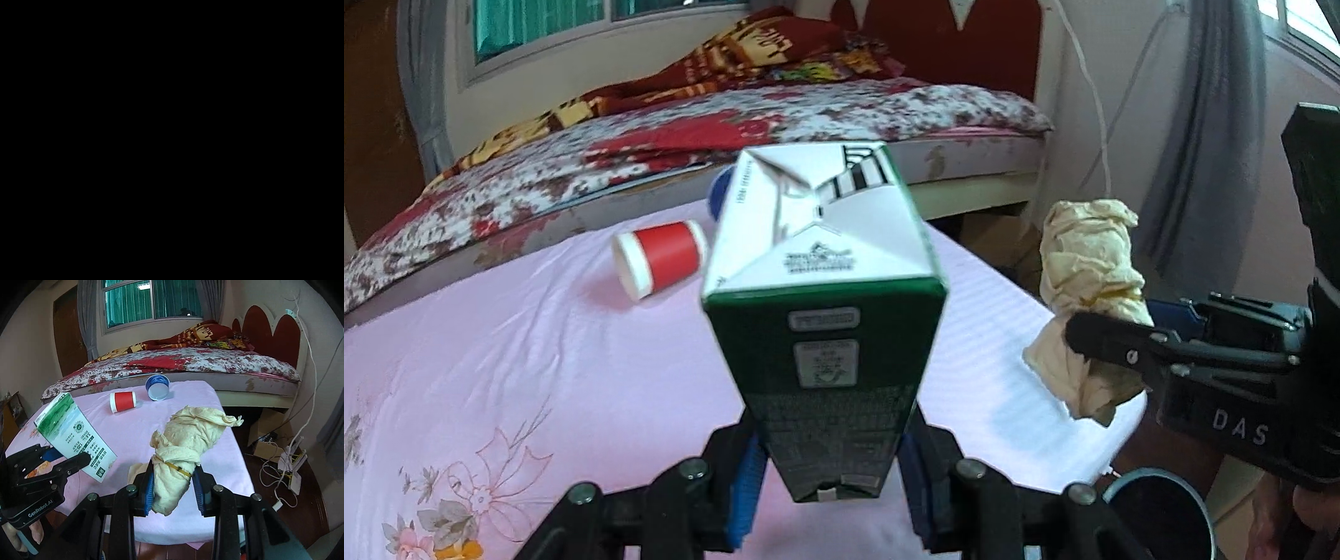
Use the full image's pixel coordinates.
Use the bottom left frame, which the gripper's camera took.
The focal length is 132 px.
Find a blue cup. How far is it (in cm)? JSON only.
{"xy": [158, 387], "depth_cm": 39.7}
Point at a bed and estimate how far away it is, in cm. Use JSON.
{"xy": [193, 366], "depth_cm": 56.0}
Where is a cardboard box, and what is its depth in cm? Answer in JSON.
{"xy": [266, 449], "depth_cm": 65.3}
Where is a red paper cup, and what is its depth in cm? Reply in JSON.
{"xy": [122, 403], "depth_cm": 37.7}
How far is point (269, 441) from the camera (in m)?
0.730
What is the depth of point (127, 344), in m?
1.635
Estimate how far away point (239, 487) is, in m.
0.182
